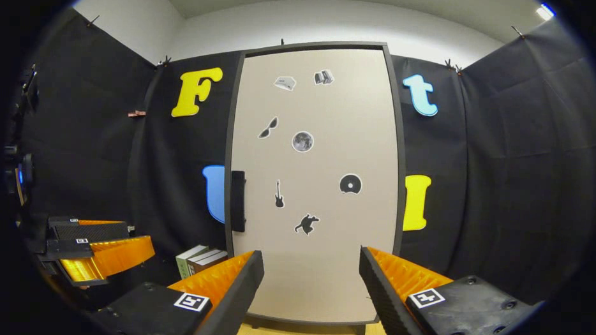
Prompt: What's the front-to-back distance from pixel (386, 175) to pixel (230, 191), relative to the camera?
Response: 5.9 cm

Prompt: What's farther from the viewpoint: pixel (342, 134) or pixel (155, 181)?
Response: Pixel (155, 181)

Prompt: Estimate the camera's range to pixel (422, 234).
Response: 91.6 cm

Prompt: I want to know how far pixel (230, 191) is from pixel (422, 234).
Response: 102.4 cm

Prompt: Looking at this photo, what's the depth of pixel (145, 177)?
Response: 91.4 cm

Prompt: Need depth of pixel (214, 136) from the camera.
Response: 90.8 cm

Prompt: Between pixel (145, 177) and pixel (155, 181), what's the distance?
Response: 7.8 cm

